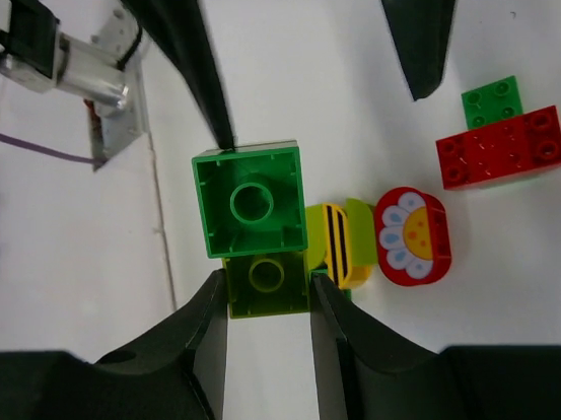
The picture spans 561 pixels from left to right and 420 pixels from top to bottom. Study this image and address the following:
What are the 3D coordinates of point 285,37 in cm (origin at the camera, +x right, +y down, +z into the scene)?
(0.5, -15.9, 37.2)

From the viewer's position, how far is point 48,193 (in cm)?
64.8

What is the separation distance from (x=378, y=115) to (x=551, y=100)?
110 millimetres

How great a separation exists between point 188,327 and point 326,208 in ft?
0.680

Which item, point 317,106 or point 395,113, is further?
point 317,106

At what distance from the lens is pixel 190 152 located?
1.442 feet

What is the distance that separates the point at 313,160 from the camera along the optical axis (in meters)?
0.338

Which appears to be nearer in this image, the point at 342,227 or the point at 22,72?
the point at 342,227

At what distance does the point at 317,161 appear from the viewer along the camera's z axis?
1.101ft

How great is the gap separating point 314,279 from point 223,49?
0.353 metres

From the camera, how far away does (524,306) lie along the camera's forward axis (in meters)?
0.233

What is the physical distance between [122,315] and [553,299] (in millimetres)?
440

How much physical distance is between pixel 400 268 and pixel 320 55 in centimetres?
19.8

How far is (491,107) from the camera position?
247 millimetres

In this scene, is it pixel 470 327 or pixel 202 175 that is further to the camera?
pixel 470 327

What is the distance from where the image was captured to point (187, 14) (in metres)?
0.102

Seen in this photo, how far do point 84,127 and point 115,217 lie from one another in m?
0.170

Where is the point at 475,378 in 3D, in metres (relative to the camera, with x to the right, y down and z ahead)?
(0.018, 0.016, 0.036)

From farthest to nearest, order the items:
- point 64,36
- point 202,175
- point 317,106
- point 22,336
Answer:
point 22,336
point 64,36
point 317,106
point 202,175

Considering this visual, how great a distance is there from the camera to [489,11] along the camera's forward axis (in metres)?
0.265

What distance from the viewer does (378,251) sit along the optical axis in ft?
0.857

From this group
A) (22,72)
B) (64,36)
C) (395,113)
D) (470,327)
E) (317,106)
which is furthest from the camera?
(64,36)

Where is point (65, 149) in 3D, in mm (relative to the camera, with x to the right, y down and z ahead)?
(-336, -94, 621)
